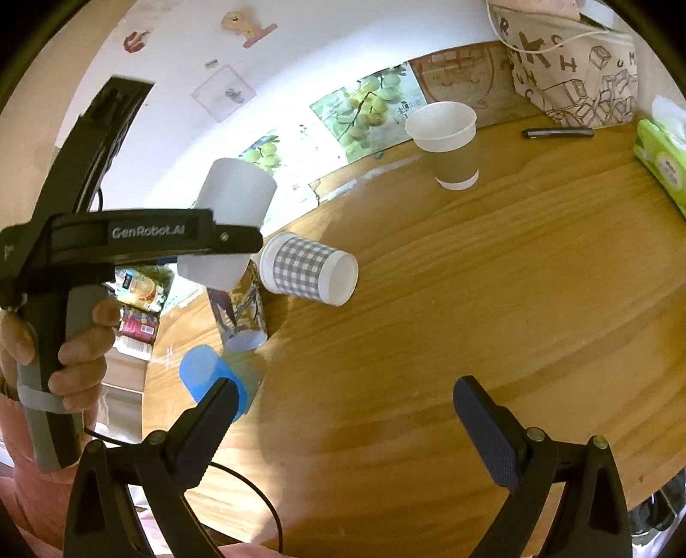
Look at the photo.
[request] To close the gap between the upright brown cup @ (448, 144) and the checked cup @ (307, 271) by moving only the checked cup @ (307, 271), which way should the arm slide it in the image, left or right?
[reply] right
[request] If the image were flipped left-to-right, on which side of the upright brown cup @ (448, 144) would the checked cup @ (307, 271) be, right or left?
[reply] right
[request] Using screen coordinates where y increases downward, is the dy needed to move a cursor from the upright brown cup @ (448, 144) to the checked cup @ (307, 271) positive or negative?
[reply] positive
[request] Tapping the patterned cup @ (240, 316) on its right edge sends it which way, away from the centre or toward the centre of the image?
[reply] away from the centre
